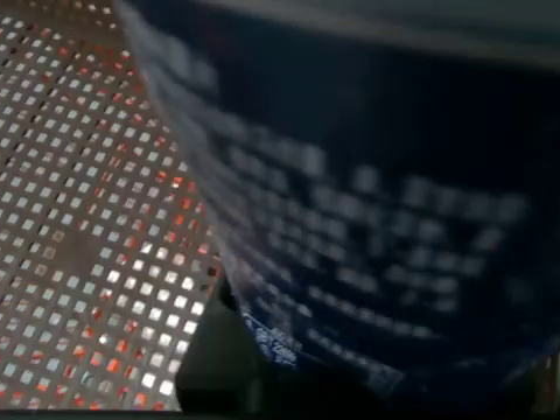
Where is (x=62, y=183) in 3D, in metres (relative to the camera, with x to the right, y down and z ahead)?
(-0.129, -0.016, 0.236)

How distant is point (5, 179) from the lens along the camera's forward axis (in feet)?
0.783

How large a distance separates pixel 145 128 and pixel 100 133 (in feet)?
0.089

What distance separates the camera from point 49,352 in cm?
21.9

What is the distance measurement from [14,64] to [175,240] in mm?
157

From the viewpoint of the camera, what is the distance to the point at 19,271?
225 mm

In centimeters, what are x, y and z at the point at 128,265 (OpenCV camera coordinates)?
(-8.6, 3.2, 22.6)

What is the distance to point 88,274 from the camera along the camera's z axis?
0.223 meters

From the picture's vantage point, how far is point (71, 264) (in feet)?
0.736

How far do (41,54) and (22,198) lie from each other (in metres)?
0.096

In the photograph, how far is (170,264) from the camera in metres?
0.230

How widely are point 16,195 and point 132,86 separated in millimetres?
94

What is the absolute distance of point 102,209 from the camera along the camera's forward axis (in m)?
0.231

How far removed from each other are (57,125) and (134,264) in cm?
10.1

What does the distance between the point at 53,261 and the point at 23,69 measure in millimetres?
127

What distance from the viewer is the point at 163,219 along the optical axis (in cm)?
23.1

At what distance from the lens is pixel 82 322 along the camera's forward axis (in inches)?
8.76

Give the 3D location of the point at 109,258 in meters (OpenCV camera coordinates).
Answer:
(-0.097, 0.028, 0.225)
